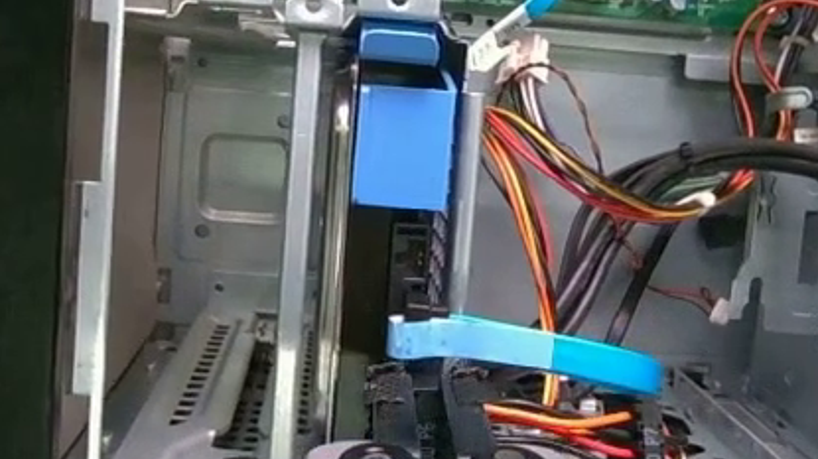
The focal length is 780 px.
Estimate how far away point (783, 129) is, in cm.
29.2
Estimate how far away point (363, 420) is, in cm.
17.6
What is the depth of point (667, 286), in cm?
33.5
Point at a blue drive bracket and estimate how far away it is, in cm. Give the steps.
Position in the image: (458, 335)
Opposite edges: (389, 331), (663, 371)
Apparent size = sqrt((663 - 389)^2 + (371 - 331)^2) = 277 px
Physical size: about 6.2 cm
Depth = focal length * physical size / apparent size = 780 * 6.2 / 277 = 17.5 cm
